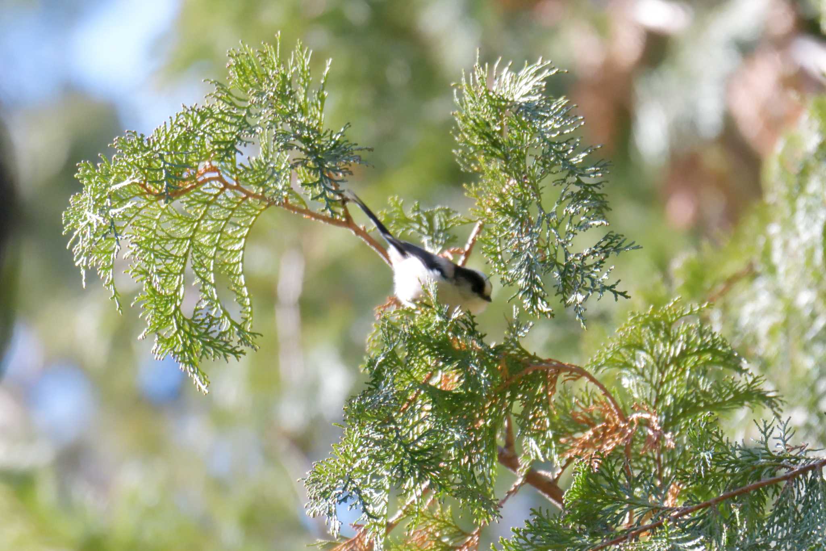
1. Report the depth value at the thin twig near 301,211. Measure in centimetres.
73.5
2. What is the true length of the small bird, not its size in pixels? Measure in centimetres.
14.9
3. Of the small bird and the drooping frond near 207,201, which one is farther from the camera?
small bird
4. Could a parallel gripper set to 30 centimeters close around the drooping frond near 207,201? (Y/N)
Y
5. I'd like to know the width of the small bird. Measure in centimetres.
4.9
